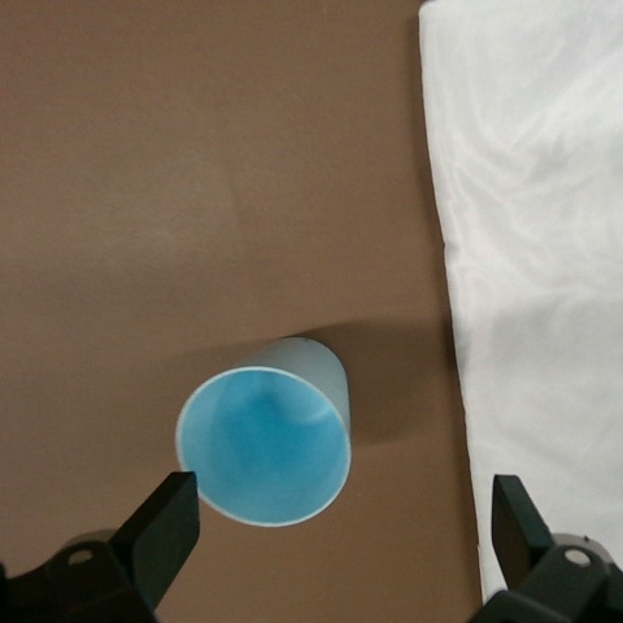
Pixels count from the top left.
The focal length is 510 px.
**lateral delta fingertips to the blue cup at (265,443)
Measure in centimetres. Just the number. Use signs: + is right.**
-5.1

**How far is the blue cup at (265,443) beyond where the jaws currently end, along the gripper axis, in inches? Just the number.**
4.4

